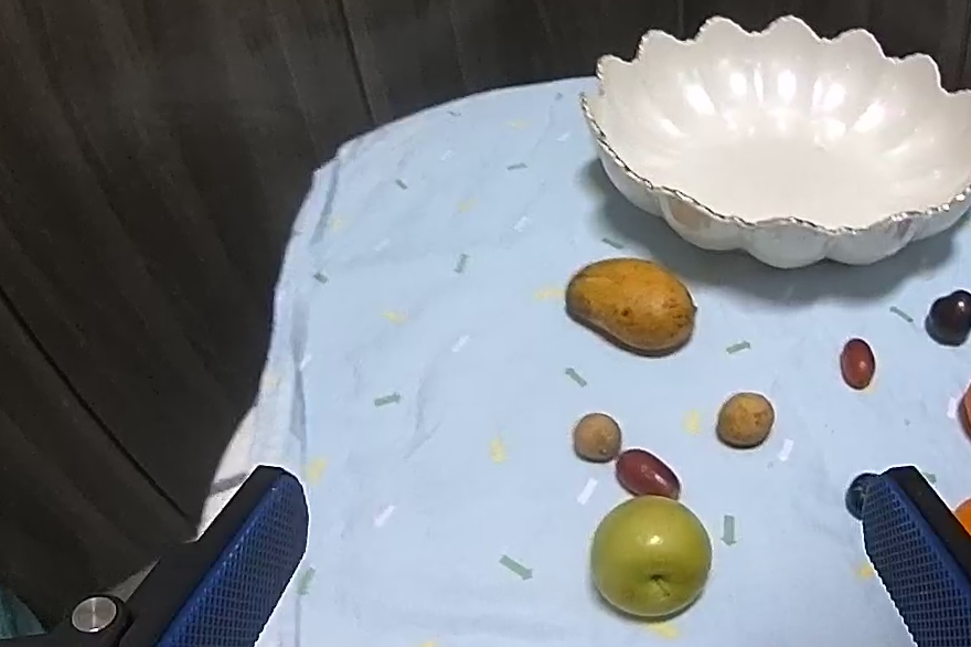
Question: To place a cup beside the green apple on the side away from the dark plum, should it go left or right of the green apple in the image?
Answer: left

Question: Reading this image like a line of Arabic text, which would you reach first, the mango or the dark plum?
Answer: the dark plum

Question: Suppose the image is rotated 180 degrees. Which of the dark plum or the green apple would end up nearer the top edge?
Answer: the green apple

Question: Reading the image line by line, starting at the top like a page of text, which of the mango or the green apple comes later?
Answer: the green apple

